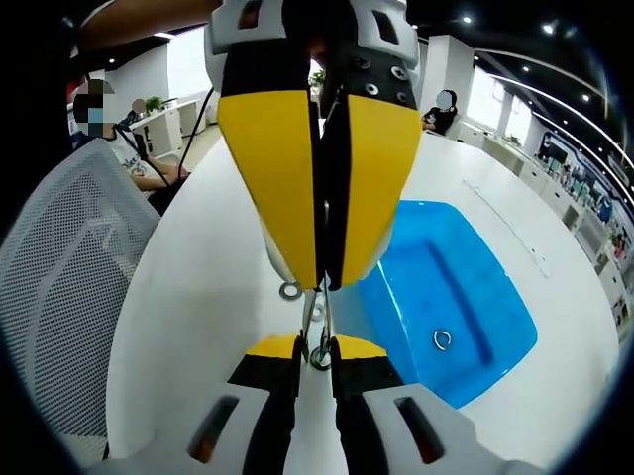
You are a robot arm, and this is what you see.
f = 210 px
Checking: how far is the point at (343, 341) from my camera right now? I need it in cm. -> Maybe 9.3 centimeters.
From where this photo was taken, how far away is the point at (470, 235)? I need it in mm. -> Looks like 165 millimeters.
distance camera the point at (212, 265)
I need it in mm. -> The depth is 181 millimeters.
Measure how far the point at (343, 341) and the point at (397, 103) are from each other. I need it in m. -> Roughly 0.099 meters in a straight line.
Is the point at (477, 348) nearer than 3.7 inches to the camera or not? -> no
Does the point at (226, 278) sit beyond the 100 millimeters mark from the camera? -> yes
